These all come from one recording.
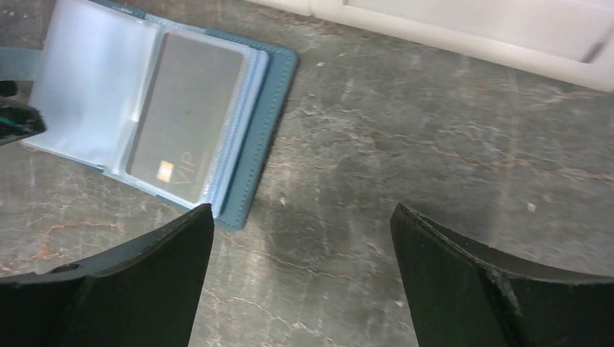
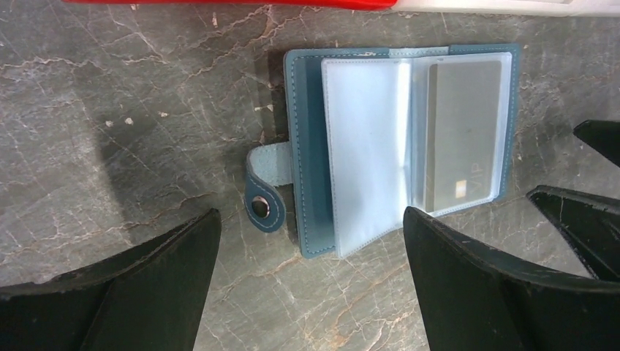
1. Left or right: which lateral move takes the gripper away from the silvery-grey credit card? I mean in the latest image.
left
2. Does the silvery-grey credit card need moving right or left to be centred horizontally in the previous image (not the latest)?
right
